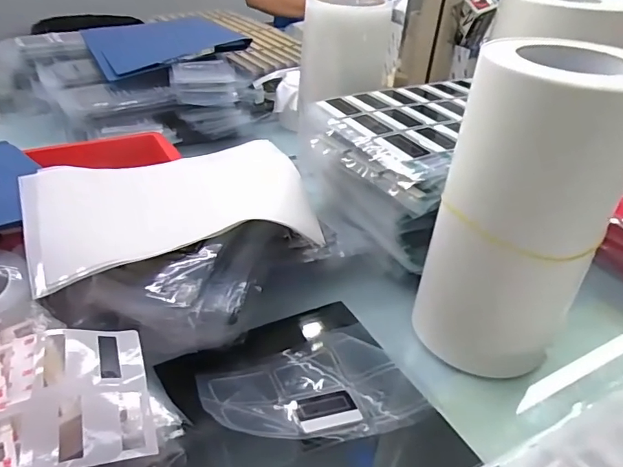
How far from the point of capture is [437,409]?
44.6 cm

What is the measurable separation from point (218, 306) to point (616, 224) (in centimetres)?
48.1

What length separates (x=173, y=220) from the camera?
0.52 metres

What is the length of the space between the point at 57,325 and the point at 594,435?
1.355ft

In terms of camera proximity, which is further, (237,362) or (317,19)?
(317,19)

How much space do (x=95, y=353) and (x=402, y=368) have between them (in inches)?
11.17

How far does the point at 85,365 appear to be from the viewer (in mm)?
337

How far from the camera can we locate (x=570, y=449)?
0.37m

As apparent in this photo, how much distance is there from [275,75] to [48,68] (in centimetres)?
43.1

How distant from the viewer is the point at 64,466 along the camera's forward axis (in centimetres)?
27.5

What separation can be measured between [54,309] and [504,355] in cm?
42.7

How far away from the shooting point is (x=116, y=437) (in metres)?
0.30

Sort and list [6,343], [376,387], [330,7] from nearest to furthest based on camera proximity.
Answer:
[6,343], [376,387], [330,7]

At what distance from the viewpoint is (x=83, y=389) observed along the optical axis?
0.32 metres

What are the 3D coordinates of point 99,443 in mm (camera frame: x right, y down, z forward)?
(-127, 126, 290)

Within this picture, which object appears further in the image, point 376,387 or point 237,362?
point 237,362

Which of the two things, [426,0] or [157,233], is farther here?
[426,0]

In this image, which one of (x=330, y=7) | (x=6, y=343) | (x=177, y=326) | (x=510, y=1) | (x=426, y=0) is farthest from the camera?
(x=426, y=0)

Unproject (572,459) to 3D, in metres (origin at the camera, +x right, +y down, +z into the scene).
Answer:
(0.184, 0.159, 0.360)

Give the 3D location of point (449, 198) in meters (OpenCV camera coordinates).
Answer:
(0.120, -0.030, 0.440)

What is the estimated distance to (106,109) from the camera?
78.8cm

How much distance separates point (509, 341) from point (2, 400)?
1.383 feet

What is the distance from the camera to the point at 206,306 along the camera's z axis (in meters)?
0.41
